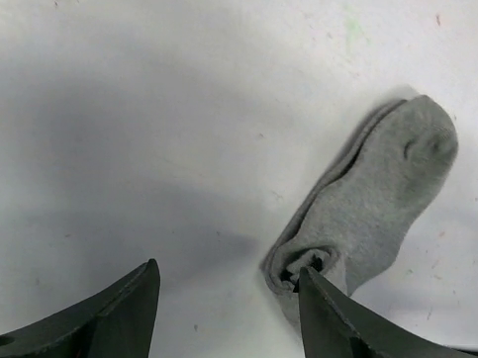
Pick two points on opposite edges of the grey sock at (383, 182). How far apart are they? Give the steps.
True span ≈ 14.7 cm
Endpoints: (286, 316), (440, 106)
Span in pixels = sqrt((440 - 286)^2 + (316 - 106)^2) = 260 px
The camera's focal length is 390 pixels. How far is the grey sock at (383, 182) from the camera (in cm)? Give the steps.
Distance from the camera = focal length * true span / span in pixels = 390 * 14.7 / 260 = 22.1 cm
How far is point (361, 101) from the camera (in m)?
0.199
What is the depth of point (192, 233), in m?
0.174
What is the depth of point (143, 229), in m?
0.161
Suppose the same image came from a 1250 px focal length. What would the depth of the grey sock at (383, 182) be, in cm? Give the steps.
Distance from the camera = focal length * true span / span in pixels = 1250 * 14.7 / 260 = 70.7 cm
